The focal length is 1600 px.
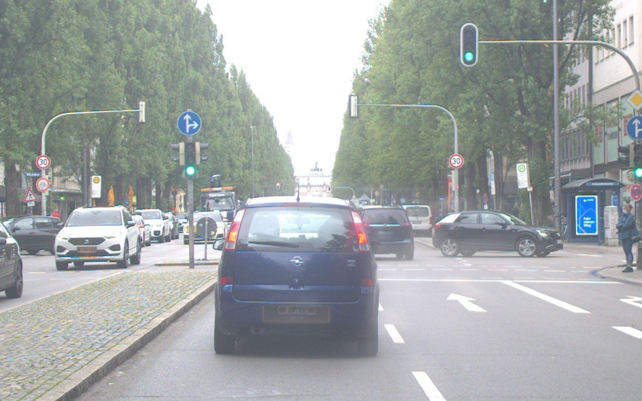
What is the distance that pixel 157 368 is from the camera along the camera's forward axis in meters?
14.6

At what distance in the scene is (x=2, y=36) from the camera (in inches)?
2918

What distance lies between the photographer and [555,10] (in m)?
72.3

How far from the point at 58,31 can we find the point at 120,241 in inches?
1464

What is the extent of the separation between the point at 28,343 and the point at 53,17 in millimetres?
62367

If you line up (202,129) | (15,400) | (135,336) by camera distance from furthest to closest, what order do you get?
(202,129), (135,336), (15,400)

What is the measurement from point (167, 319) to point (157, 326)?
0.87 metres

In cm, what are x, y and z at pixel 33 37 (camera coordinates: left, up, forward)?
(1374, 776, 7612)

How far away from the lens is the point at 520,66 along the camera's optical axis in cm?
7436

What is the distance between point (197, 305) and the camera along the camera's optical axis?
72.7ft

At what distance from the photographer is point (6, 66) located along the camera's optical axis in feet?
248

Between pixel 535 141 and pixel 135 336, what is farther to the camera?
pixel 535 141

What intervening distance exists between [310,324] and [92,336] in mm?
2633

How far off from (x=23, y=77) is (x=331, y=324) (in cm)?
6279

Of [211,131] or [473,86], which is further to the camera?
[473,86]

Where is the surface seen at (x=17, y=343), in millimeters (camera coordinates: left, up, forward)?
(3032, -1418, 15861)

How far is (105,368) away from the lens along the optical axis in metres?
13.5

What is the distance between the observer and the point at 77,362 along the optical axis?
45.7 feet

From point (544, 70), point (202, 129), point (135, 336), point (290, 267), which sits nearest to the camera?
point (290, 267)

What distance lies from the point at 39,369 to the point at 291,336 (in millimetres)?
3142

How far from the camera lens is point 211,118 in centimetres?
3952

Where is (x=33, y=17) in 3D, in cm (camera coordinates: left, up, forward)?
(1364, 863, 7555)

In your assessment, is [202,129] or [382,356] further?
[202,129]
